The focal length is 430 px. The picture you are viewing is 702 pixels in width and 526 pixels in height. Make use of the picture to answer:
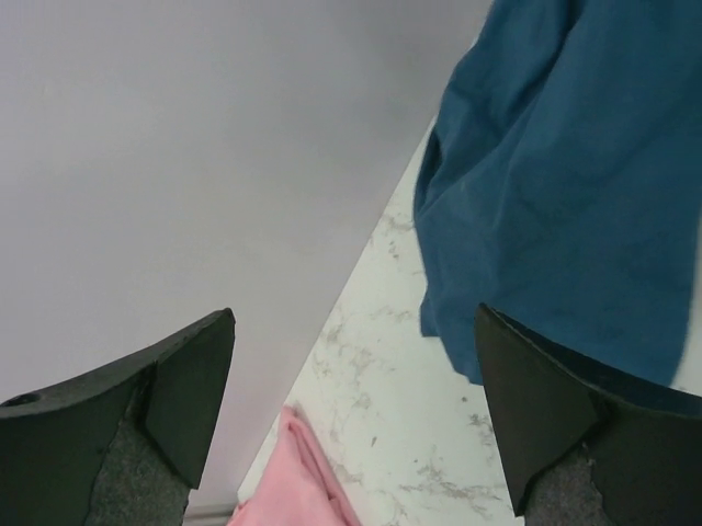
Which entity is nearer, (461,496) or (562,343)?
(562,343)

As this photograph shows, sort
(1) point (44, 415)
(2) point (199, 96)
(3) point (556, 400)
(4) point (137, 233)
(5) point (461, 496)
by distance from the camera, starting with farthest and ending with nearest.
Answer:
(4) point (137, 233)
(2) point (199, 96)
(5) point (461, 496)
(3) point (556, 400)
(1) point (44, 415)

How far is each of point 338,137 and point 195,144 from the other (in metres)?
0.144

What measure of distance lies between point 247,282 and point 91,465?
429 millimetres

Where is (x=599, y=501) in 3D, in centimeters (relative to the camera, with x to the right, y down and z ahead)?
(4.2, 4.1, 7.3)

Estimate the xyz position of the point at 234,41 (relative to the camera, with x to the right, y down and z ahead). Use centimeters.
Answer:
(-10.7, -19.5, 37.1)

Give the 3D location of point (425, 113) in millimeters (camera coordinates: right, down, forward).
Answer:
(77, -171, 486)

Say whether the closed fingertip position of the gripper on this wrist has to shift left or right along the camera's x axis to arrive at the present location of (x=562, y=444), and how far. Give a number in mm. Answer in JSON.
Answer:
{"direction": "right", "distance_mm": 43}

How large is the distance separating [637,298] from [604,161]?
90 millimetres

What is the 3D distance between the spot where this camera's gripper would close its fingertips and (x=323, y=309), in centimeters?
41.2

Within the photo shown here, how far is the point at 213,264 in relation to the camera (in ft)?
1.518

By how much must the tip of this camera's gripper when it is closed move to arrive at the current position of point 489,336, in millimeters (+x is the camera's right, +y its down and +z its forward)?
(42, 3, -19)

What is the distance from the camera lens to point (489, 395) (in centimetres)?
13.1

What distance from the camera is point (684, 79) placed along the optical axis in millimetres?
209

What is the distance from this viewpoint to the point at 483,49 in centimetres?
35.4

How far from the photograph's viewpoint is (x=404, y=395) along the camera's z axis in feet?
1.392

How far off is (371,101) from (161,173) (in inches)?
8.75

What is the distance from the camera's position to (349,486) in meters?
0.456

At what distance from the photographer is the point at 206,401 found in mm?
120

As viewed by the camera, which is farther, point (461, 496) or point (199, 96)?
point (199, 96)

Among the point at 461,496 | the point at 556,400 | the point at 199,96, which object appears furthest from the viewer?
the point at 199,96

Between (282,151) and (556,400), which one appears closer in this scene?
(556,400)

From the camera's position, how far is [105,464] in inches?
2.88

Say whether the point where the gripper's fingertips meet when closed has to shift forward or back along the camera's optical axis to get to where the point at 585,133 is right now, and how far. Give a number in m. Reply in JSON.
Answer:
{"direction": "forward", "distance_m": 0.093}

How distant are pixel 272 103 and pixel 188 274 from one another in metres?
0.197

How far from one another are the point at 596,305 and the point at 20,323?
493 mm

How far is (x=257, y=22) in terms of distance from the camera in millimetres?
372
